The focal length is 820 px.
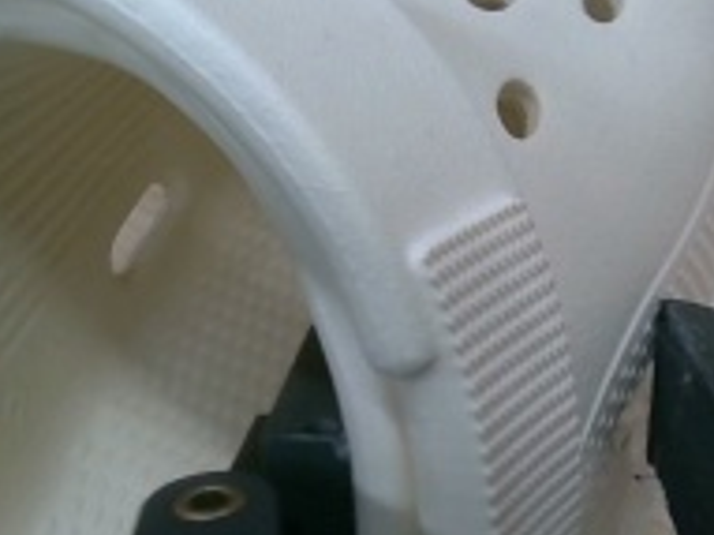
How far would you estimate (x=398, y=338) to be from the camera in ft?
0.214

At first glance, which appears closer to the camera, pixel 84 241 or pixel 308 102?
pixel 308 102

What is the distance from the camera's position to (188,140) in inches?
5.44

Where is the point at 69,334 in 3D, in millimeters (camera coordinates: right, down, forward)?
(-48, 12, 143)

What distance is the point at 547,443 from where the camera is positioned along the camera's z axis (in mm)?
73

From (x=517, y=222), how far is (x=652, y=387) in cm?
3.5

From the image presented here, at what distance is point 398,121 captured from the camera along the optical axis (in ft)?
0.227

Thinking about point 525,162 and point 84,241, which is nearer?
point 525,162

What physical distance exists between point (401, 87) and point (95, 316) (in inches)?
3.78

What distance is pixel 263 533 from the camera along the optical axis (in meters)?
0.065

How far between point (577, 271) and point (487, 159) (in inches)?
0.93

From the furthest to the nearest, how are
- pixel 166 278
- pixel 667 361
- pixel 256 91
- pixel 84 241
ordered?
pixel 166 278
pixel 84 241
pixel 667 361
pixel 256 91

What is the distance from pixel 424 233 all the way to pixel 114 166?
0.076 metres

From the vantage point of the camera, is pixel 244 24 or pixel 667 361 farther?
pixel 667 361

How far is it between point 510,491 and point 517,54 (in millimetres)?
53

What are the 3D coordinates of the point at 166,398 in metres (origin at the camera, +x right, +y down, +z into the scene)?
(-0.037, 0.026, 0.165)

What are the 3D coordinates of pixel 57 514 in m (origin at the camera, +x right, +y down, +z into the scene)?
(-0.052, 0.043, 0.146)

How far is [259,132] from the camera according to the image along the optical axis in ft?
0.213

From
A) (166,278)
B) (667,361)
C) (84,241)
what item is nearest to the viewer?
(667,361)

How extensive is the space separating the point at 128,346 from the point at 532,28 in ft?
0.331

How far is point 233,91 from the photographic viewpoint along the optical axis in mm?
65

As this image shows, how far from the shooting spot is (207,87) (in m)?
0.066

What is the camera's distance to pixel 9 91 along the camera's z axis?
0.325 feet
